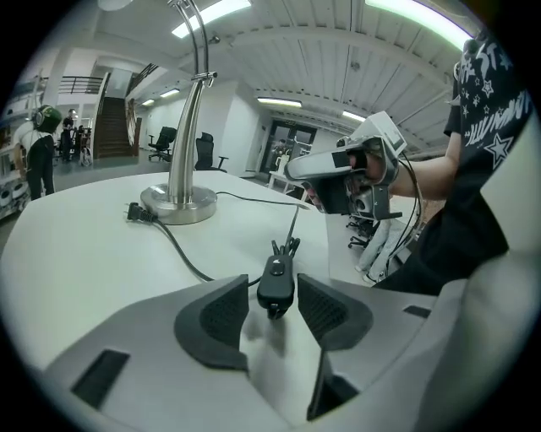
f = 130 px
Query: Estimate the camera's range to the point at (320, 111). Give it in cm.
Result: 298.6 cm
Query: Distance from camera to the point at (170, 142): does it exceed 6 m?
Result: no
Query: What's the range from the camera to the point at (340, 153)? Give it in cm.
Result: 13.2 cm
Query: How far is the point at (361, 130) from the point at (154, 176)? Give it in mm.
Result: 543 mm
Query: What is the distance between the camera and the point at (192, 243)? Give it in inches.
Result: 6.2 in
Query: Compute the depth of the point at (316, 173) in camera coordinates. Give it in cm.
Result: 14.2 cm
